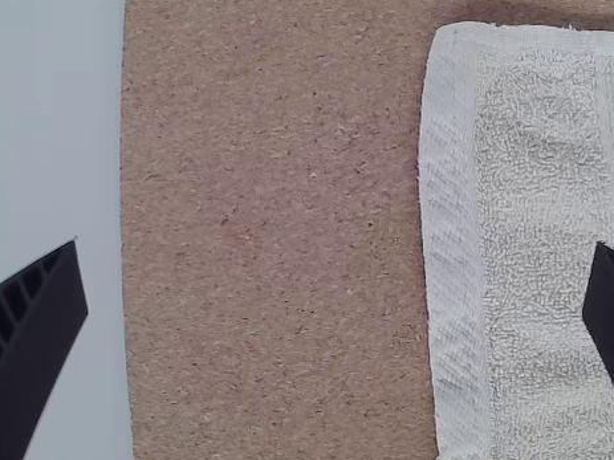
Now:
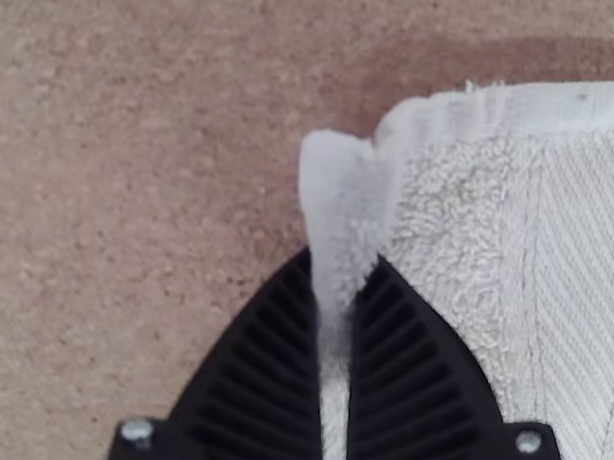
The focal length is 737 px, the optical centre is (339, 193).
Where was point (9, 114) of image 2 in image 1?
[339, 48]
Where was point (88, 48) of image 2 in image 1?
[384, 19]
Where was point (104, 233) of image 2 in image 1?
[389, 108]
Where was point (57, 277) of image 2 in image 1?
[359, 132]
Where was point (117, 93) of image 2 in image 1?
[399, 40]
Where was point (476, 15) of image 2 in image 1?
[565, 13]
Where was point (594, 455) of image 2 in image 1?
out of view
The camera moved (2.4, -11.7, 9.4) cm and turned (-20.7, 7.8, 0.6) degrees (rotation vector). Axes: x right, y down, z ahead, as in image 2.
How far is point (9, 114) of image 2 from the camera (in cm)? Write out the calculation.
In image 1: (339, 48)
Lens distortion: too large to triangulate
Depth by eye ≈ 11.3 cm
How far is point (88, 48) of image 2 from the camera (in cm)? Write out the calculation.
In image 1: (384, 19)
Lens distortion: too large to triangulate
Depth by eye ≈ 11.2 cm
